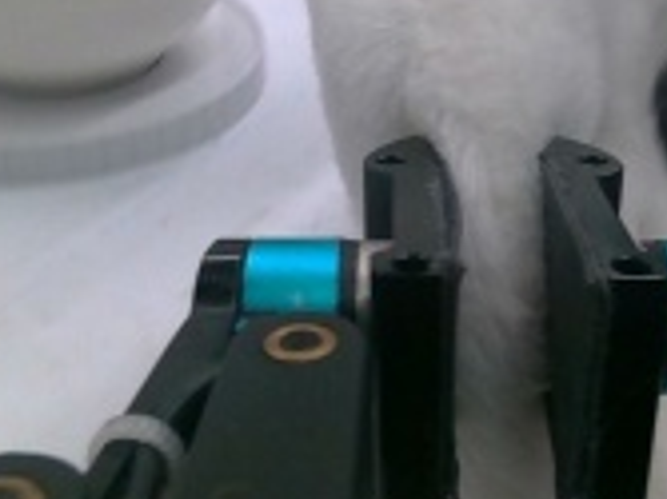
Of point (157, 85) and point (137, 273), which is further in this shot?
point (157, 85)

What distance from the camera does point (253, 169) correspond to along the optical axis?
1.030 feet

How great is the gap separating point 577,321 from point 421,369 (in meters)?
0.02

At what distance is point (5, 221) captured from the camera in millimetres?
283

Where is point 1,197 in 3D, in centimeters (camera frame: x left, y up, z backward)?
(10.7, 1.7, -29.3)

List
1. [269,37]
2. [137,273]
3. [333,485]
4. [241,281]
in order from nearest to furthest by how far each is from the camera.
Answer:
1. [333,485]
2. [241,281]
3. [137,273]
4. [269,37]

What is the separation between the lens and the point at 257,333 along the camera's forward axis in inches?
3.00

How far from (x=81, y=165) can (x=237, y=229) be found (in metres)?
0.06

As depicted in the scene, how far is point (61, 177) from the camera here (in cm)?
29.9

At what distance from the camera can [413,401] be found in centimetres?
8.6

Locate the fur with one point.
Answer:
[501,25]

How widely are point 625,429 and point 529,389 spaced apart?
1.7cm

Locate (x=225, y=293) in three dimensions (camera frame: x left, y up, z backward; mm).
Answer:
(11, -4, -91)

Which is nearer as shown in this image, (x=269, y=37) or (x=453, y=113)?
(x=453, y=113)

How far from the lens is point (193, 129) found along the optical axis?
0.32m

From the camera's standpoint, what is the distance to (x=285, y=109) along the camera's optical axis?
35.2 cm

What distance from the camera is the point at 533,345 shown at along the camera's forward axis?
0.10 m

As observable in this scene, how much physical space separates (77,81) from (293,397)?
0.872 feet
